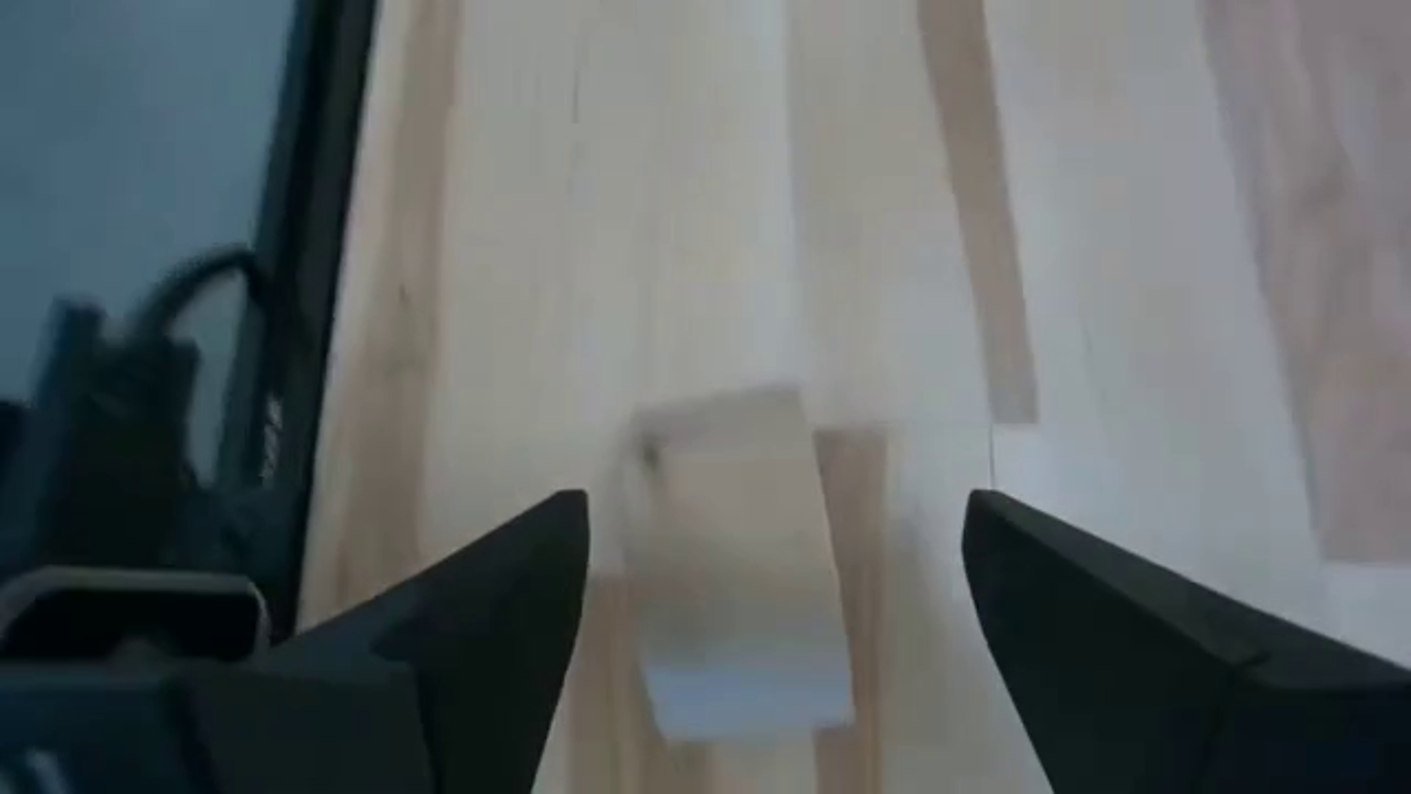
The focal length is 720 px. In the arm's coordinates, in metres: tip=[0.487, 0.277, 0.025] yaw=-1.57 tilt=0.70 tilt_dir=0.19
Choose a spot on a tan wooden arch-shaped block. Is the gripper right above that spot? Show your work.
Tan wooden arch-shaped block: at (739, 561)
Spot straight below the gripper: (782, 524)
Offset right in the picture ≈ -0.006 m
Offset up in the picture ≈ -0.006 m
Picture right, in the arm's axes = (cos(yaw), sin(yaw)) = (cos(-1.57), sin(-1.57)) = (0.001, -1.000)
Picture up, in the arm's axes = (-sin(yaw), cos(yaw)) = (1.000, 0.001)
Move = offset right × picture right + offset up × picture up = -0.006 × (0.001, -1.000) + (-0.006) × (1.000, 0.001) = (-0.006, 0.006) m
Goal = tip + move = (0.487, 0.277) + (-0.006, 0.006) = (0.481, 0.283) m
Length of the move = √((-0.006)² + 0.006²) = 0.008 m
Lined up (within 0.02 m)? 0.008 < 0.02, so yes
